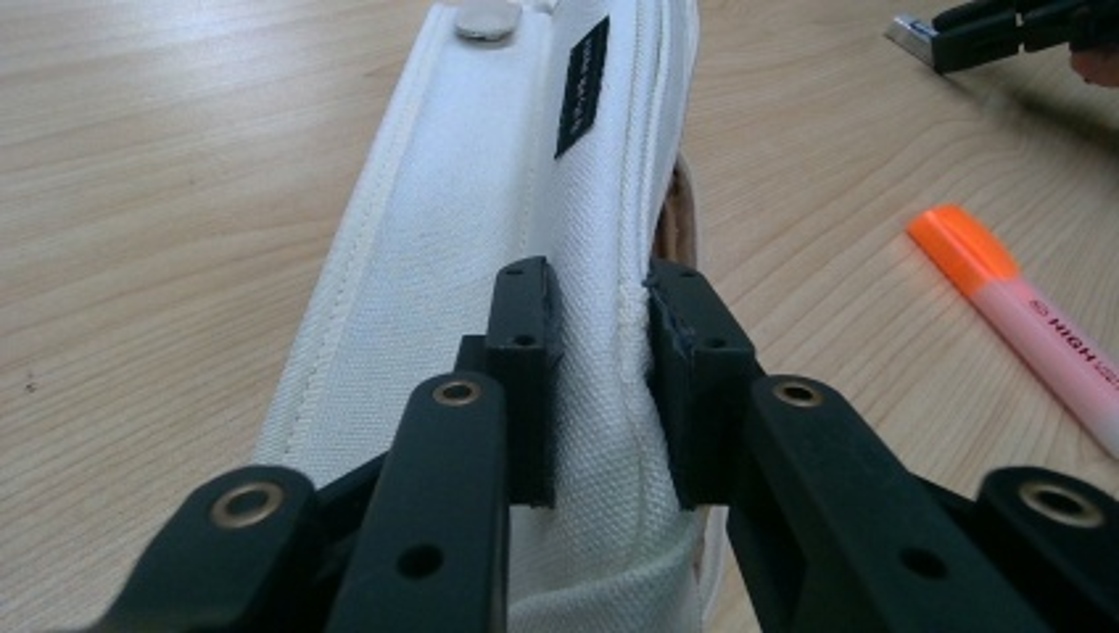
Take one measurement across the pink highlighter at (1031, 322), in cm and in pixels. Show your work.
Physical span ≈ 2.1 cm
Edge pixels: (1011, 342), (1052, 304)
Apparent span = √((1052 − 1011)² + (342 − 304)²) = 56 px
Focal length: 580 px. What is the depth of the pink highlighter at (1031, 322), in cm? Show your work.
Depth = focal length × physical span ÷ apparent span = 580 × 2.1 ÷ 56 = 21.8 cm
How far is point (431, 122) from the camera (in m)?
0.220
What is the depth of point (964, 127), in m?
0.320
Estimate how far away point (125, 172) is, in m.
0.188
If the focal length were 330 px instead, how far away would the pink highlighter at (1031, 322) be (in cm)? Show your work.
Depth = focal length × physical span ÷ apparent span = 330 × 2.1 ÷ 56 = 12.4 cm
